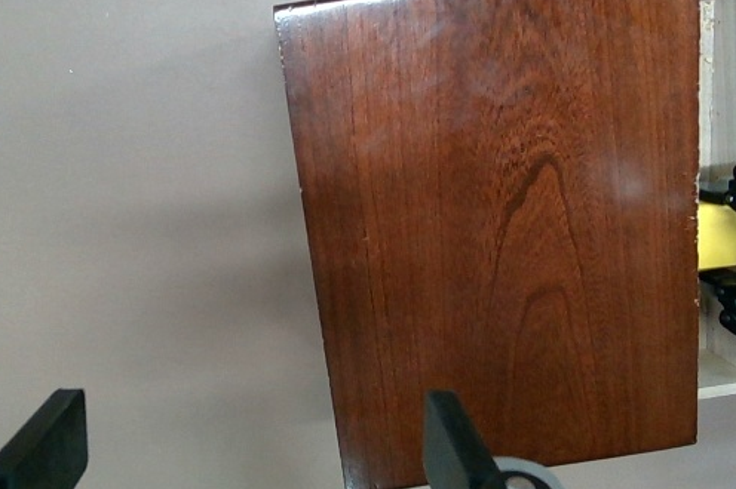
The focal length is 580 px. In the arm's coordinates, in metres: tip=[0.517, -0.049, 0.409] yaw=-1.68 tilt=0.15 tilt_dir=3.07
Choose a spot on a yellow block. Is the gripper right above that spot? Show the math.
Yellow block: pixel (721, 225)
Going straight down, the gripper lands at: (279, 151)
Gap right in the image ≈ 0.337 m
Gap up in the image ≈ -0.038 m
Image right, in the arm's axes = (cos(yaw), sin(yaw)) = (cos(-1.68), sin(-1.68)) = (-0.109, -0.994)
Image up, in the arm's axes = (-sin(yaw), cos(yaw)) = (0.994, -0.109)
Move = gap right · image right + gap up · image up = 0.337 · (-0.109, -0.994) + (-0.038) · (0.994, -0.109) = (-0.075, -0.331) m
Target = tip + move = (0.517, -0.049) + (-0.075, -0.331) = (0.442, -0.380) m
Length of the move = √((-0.075)² + (-0.331)²) = 0.339 m
Lined up (within 0.02 m)? 0.339 ≥ 0.02, so no
